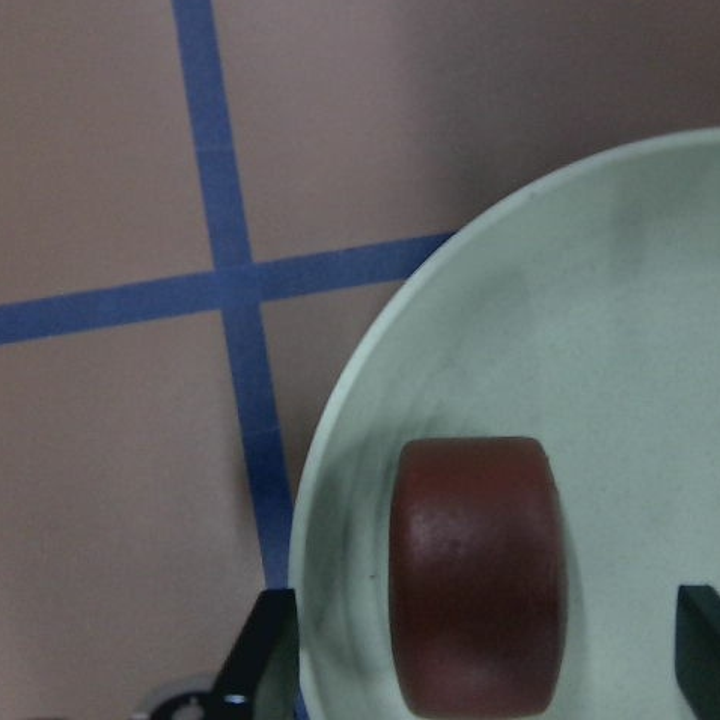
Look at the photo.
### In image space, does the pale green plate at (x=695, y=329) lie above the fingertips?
Yes.

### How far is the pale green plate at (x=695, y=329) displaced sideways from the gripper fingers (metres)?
About 0.054 meters to the right.

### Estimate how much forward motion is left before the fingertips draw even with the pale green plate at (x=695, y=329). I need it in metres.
Estimated 0.019 meters.

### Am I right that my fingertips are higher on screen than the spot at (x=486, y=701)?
Yes.

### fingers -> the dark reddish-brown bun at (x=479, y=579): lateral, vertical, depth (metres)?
To get to the dark reddish-brown bun at (x=479, y=579): 0.002 meters to the left, 0.017 meters up and 0.021 meters back.

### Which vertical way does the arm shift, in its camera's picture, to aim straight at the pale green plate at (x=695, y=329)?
Looks like up.

